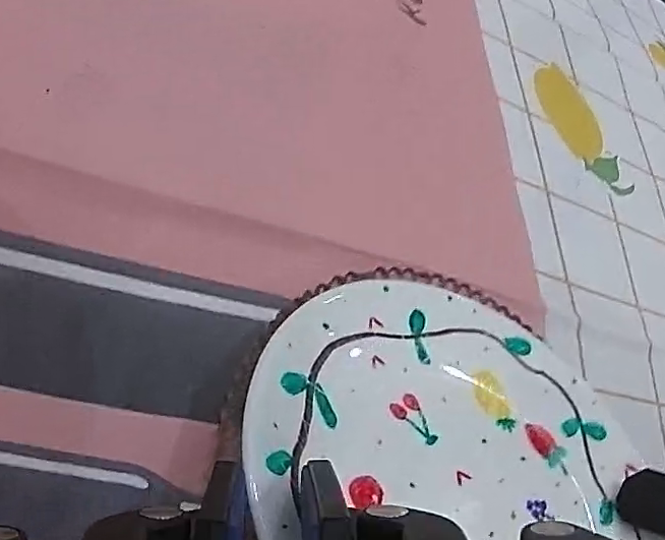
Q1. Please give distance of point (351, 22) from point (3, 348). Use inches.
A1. 8.2

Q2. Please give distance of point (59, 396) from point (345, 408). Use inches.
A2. 2.8

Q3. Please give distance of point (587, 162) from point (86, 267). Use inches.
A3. 10.3

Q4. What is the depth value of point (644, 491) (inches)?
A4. 8.2

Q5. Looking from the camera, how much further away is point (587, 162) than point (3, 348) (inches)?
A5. 7.4

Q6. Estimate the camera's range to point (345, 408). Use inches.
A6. 7.3

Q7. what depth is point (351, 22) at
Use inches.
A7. 12.4

